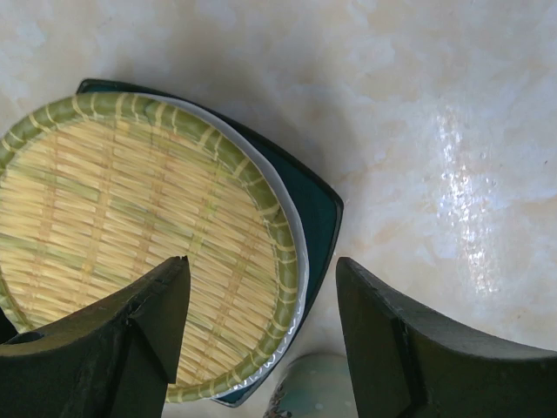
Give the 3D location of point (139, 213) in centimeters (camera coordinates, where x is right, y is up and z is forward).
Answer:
(-7.5, -0.3, 20.1)

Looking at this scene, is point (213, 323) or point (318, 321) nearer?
point (213, 323)

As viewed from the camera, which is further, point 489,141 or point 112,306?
point 489,141

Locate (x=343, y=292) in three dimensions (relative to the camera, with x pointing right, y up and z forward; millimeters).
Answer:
(23, -30, 136)

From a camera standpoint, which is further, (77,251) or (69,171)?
(77,251)

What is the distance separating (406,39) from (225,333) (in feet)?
0.61

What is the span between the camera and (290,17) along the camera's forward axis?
0.21 meters

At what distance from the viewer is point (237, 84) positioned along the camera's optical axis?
0.728ft

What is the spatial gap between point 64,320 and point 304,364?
195 millimetres

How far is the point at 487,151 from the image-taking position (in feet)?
0.67

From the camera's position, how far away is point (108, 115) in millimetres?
174

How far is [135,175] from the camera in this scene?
0.19 m

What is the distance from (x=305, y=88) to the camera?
0.705 ft

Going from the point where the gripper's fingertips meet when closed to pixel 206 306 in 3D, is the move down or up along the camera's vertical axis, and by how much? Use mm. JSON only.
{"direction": "down", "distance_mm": 33}

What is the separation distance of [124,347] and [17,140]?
0.15 metres

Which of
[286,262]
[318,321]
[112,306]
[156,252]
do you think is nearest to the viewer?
[112,306]

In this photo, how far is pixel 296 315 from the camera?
0.640ft

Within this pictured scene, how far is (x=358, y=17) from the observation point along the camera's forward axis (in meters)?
0.20

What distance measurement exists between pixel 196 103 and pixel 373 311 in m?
0.18

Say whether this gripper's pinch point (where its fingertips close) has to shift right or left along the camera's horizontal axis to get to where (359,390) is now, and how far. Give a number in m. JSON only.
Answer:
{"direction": "right", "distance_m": 0.031}

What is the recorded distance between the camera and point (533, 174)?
20.2cm

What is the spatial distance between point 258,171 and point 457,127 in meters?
0.11

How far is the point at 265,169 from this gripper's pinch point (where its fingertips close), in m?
0.05

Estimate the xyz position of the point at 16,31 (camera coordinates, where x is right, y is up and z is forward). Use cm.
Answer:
(-17.3, 11.7, 24.2)

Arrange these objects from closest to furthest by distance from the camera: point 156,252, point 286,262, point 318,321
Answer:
point 286,262
point 156,252
point 318,321

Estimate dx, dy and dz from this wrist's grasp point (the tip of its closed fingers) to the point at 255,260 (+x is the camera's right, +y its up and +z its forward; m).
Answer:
(-0.005, -0.005, 0.045)

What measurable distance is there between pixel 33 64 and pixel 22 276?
0.14 metres
